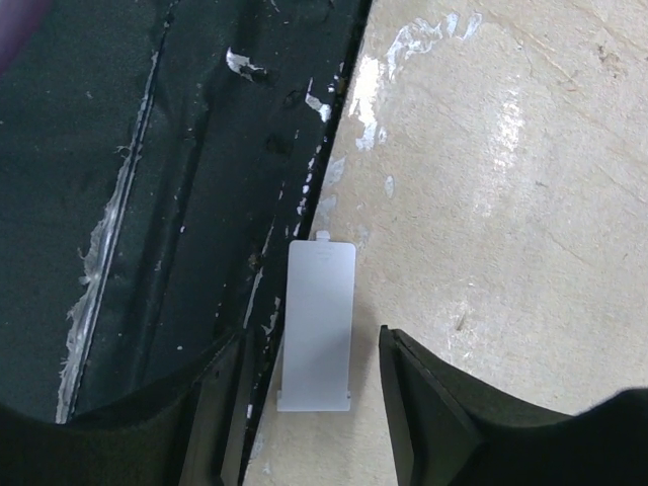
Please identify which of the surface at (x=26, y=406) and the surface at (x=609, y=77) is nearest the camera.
The surface at (x=26, y=406).

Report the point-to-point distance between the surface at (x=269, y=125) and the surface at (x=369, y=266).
About 6.1 cm.

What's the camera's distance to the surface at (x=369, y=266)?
16.1 cm from the camera.

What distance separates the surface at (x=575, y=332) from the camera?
That's 17.0 cm.

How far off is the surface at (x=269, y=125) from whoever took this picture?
Looks like 15.4 cm.

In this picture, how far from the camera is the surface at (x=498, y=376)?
About 16.7 cm from the camera.

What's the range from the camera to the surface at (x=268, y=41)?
The camera is 15.2 cm from the surface at (x=268, y=41).

